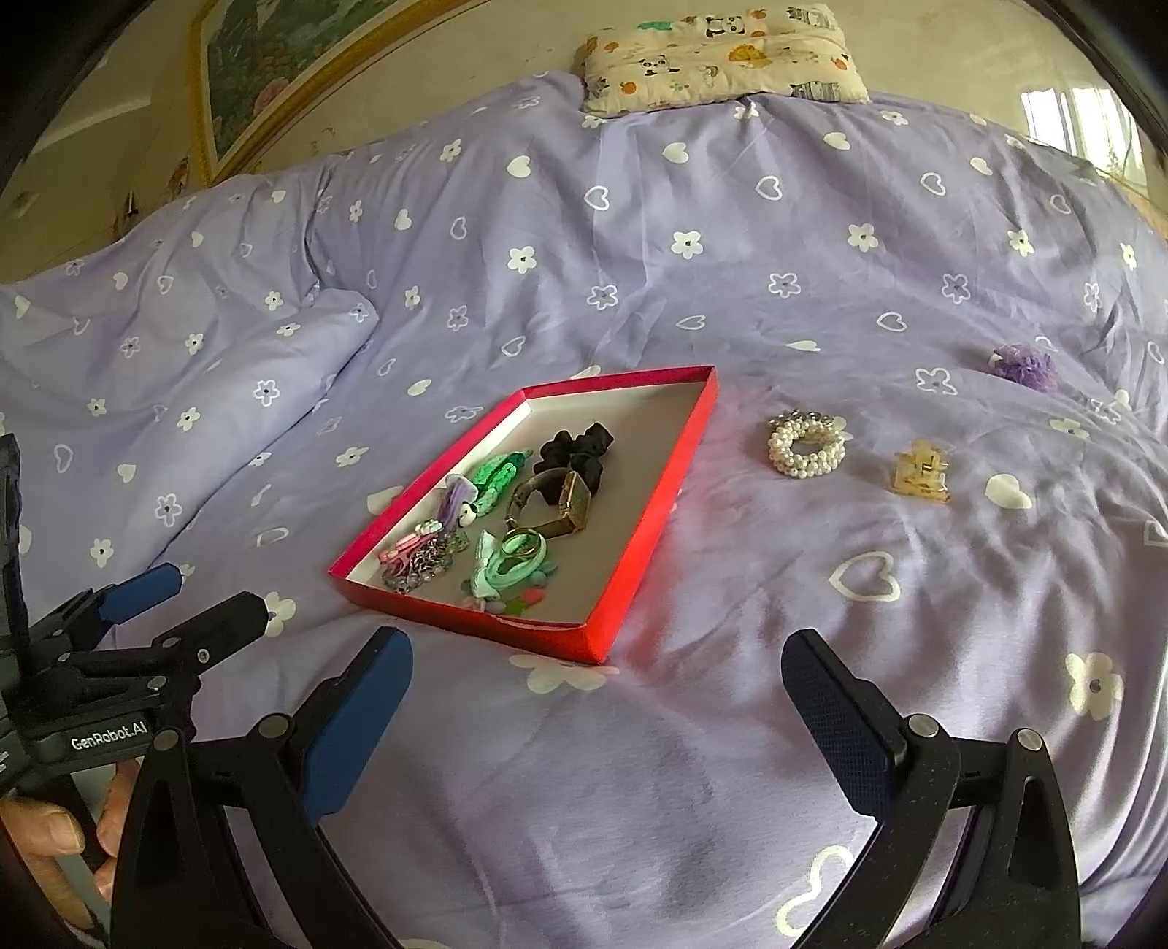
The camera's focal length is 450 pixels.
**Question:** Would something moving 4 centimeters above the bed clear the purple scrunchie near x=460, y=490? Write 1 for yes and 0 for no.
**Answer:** 1

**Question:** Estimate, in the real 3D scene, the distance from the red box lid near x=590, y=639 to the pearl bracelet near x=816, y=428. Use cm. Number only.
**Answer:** 22.8

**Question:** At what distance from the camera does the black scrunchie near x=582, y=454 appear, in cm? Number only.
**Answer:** 31.6

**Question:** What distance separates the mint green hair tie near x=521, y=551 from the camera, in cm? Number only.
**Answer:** 25.6

